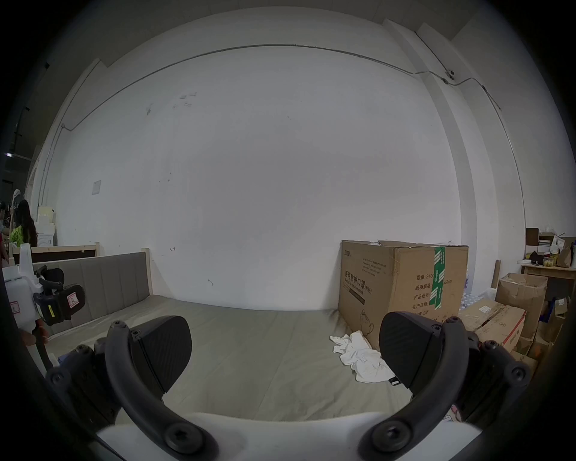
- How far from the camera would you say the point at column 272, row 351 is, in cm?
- 63.5 cm
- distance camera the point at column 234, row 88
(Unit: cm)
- 114.8 cm
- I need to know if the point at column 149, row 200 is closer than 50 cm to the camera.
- No
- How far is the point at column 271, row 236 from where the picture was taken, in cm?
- 112.9 cm
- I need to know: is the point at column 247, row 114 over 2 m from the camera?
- No
